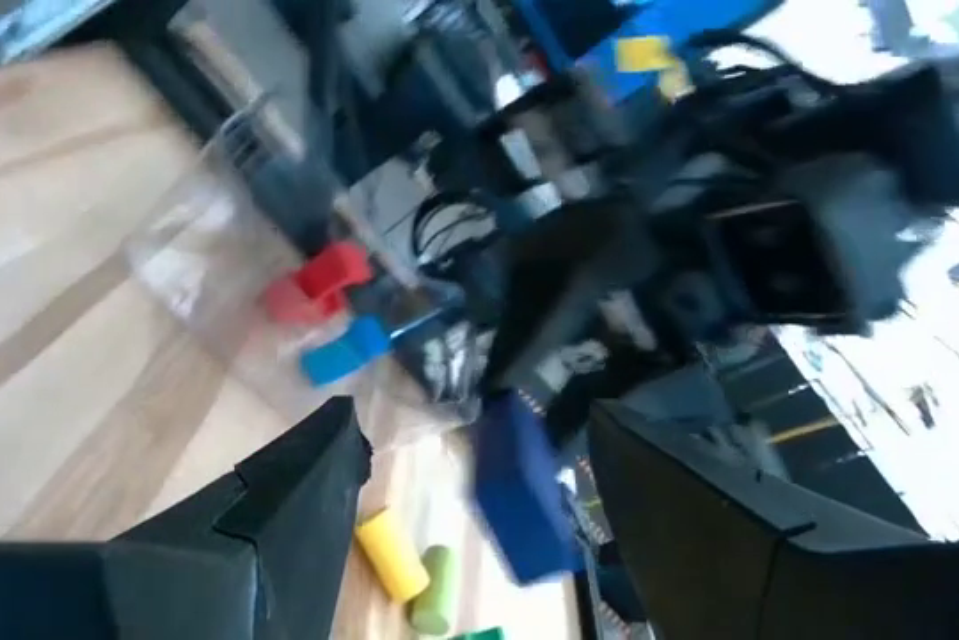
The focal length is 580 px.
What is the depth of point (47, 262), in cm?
31.6
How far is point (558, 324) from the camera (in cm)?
18.9
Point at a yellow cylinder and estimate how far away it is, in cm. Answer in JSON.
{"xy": [386, 541], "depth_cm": 40.2}
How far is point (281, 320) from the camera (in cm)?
46.2
